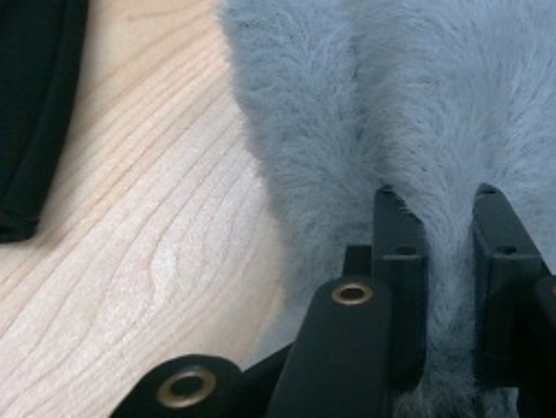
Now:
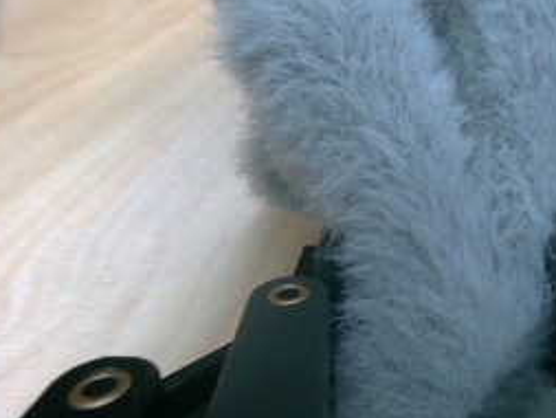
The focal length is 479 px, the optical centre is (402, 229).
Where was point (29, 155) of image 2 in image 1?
[157, 125]
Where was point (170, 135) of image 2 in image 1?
hidden
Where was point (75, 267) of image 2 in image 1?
[215, 244]
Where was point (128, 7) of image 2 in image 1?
out of view
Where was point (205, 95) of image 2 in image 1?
hidden
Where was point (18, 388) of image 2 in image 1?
hidden
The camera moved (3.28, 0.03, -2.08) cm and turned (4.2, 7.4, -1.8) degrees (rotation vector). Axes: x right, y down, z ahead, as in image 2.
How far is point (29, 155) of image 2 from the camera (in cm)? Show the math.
In image 1: (157, 125)
Lens distortion: small
With the camera's turn undone = (157, 125) rotated by (-4.2, -7.4, 1.8) degrees = (80, 146)
Disparity in x = 80 - 29 = 51 px
Pixels from centre = 80 - 402 = -322 px
Depth = (focal length · move right - pixels from centre · move ahead) / disparity = (479 · 3.28 - (-322) · (-2.08)) / 51 = (1571.12 - 669.76) / 51 = 901.36 / 51 = 17.7 cm
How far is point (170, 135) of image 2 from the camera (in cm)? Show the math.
In image 1: hidden, so can't triangulate
Estimated depth ≈ 18.6 cm
